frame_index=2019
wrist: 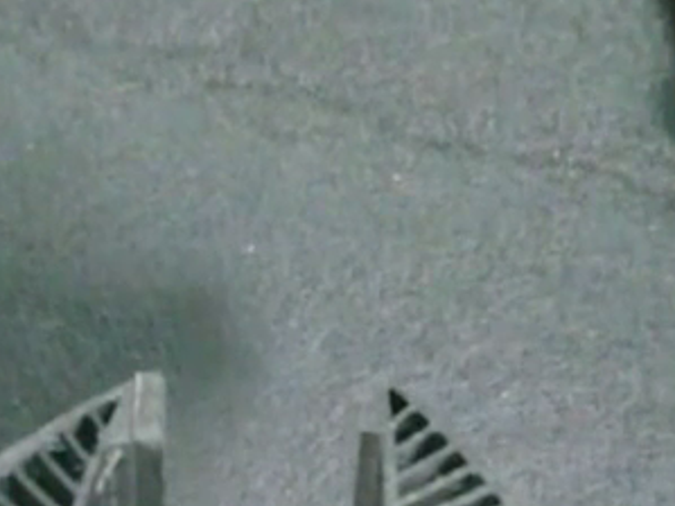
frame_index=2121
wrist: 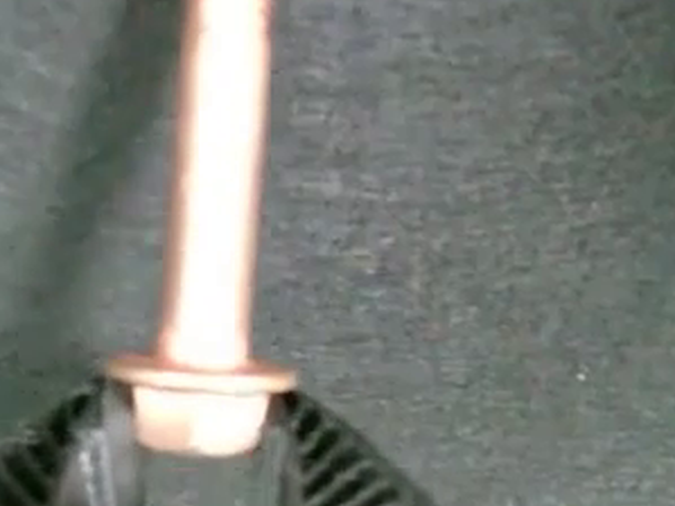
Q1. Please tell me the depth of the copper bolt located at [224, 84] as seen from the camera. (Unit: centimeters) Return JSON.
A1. {"estimate_cm": 11.5}

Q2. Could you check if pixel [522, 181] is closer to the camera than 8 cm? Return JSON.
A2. {"estimate": false}

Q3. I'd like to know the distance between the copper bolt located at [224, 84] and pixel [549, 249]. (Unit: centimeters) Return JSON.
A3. {"estimate_cm": 6.5}

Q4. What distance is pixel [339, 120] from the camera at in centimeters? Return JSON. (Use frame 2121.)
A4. {"estimate_cm": 14.0}

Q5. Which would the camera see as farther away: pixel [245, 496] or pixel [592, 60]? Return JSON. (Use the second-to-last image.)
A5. {"estimate": "pixel [592, 60]"}

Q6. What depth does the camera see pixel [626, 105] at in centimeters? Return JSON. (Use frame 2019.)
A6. {"estimate_cm": 17.5}

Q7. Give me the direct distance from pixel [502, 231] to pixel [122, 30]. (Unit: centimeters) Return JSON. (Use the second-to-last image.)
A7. {"estimate_cm": 7.2}

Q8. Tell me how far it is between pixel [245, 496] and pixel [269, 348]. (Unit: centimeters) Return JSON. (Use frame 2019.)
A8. {"estimate_cm": 2.3}

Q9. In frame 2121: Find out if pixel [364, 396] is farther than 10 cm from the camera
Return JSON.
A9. {"estimate": true}

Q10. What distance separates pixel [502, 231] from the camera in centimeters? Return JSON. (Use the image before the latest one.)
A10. {"estimate_cm": 16.8}

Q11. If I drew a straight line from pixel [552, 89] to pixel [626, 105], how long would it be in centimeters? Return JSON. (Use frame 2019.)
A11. {"estimate_cm": 1.2}

